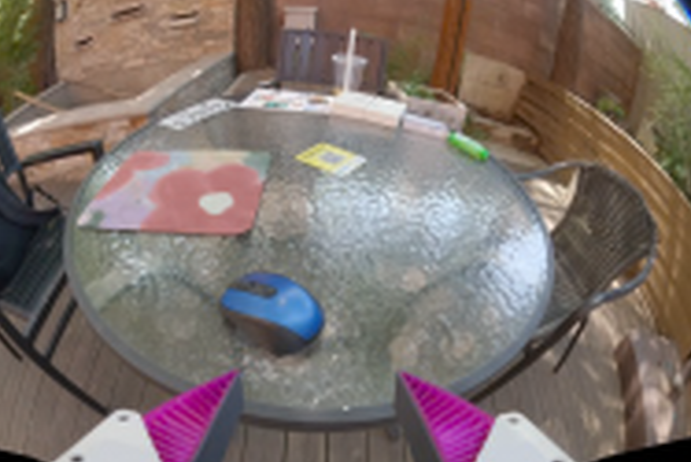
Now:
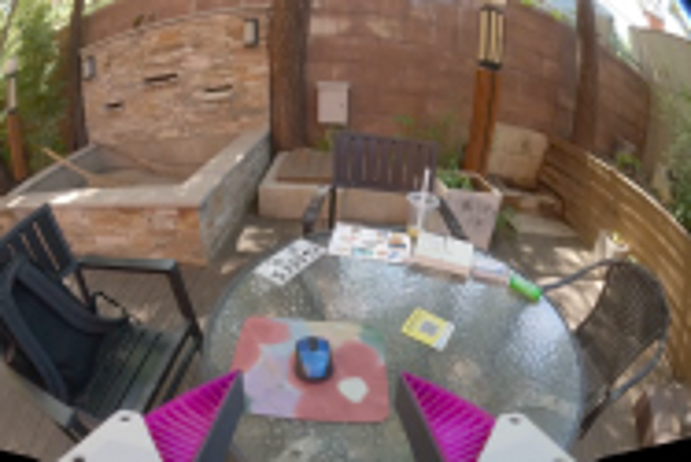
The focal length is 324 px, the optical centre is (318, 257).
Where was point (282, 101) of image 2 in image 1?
[247, 23]
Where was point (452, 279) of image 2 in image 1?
[376, 129]
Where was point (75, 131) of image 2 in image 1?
[46, 72]
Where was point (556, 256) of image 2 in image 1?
[526, 178]
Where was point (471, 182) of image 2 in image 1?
[434, 96]
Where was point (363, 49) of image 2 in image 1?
out of view
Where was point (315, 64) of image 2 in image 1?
out of view
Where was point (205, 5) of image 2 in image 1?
out of view
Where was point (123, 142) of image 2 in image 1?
[91, 75]
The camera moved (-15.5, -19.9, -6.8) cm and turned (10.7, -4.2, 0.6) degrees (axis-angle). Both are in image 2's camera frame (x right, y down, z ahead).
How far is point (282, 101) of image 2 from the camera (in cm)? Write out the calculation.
Same point in image 1: (247, 23)
Lens distortion: too large to triangulate
Estimated depth ≈ 299.1 cm
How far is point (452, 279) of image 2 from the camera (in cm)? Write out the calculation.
Same point in image 1: (376, 129)
Lens distortion: too large to triangulate
Estimated depth ≈ 71.6 cm
